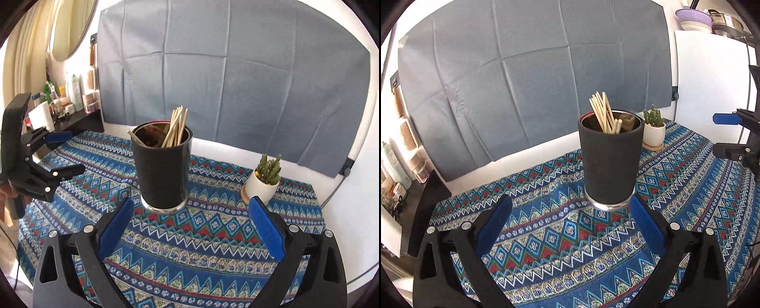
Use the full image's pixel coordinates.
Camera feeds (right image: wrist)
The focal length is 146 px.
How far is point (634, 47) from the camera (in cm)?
42.7
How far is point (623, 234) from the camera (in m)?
0.215
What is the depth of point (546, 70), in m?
0.378
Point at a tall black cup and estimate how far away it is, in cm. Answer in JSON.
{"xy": [610, 165], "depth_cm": 21.6}
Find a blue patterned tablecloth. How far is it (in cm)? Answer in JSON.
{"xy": [561, 247], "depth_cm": 21.7}
